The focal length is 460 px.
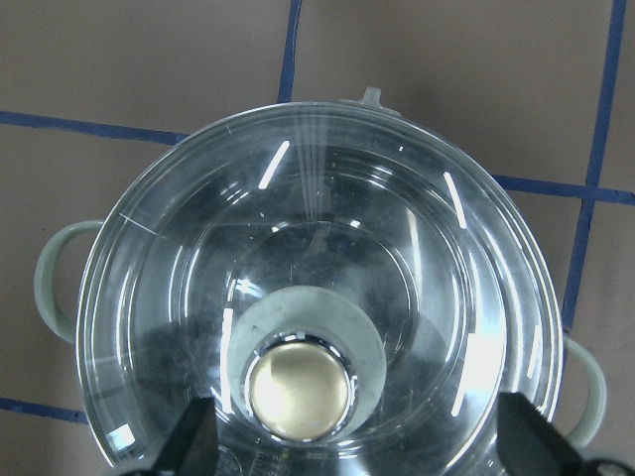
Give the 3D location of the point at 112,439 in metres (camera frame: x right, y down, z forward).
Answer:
(-0.108, 0.105, 0.239)

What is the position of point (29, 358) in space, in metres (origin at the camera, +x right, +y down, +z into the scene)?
(-0.246, 0.102, 0.389)

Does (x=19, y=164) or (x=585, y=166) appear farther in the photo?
(x=19, y=164)

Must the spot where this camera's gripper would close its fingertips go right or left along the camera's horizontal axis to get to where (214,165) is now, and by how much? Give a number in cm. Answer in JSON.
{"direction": "left", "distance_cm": 6.6}

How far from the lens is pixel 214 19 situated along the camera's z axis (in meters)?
0.362

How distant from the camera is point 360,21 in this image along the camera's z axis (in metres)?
0.356

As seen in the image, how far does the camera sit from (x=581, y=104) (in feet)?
1.147

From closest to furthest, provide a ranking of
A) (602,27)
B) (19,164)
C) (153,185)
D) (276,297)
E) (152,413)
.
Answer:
(276,297)
(153,185)
(152,413)
(602,27)
(19,164)

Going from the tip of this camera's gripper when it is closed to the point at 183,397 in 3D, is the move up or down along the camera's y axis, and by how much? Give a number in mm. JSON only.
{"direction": "down", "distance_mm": 35}

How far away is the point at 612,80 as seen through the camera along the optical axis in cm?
34.7

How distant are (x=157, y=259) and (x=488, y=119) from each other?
262 mm

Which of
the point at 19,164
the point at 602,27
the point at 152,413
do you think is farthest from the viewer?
the point at 19,164

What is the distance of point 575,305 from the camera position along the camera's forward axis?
1.174 feet

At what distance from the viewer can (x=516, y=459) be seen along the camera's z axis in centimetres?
13.0

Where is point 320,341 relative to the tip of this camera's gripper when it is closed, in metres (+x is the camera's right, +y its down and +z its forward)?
(-0.011, -0.018, 0.015)

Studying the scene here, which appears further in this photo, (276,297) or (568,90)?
(568,90)

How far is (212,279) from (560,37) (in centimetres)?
31.1

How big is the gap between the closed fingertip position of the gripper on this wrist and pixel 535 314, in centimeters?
11.8

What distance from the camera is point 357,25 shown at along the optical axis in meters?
0.356

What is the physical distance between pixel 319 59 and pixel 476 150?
0.140m

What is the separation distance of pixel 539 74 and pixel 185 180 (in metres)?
0.278

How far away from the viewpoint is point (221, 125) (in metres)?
0.225

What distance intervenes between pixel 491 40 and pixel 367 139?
190 mm

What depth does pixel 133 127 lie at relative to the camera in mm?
372

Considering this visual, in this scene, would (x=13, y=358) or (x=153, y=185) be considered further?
(x=13, y=358)

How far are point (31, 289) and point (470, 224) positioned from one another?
14.03 inches

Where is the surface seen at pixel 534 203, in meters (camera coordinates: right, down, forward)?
(0.166, -0.026, 0.356)
